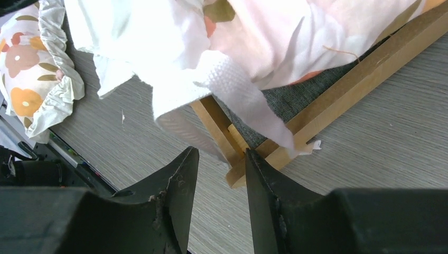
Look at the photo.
range to the cushion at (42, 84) (cm) ... 39.1
sideways offset of the cushion from fingertips (cm) ... 31.4 to the left
